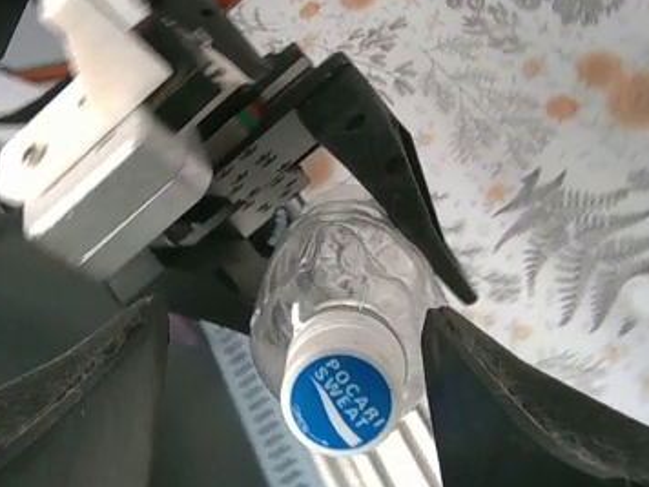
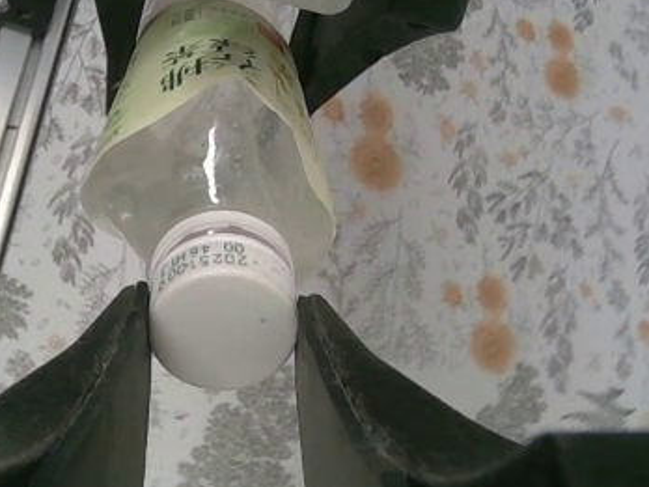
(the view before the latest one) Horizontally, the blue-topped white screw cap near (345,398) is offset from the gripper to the right.
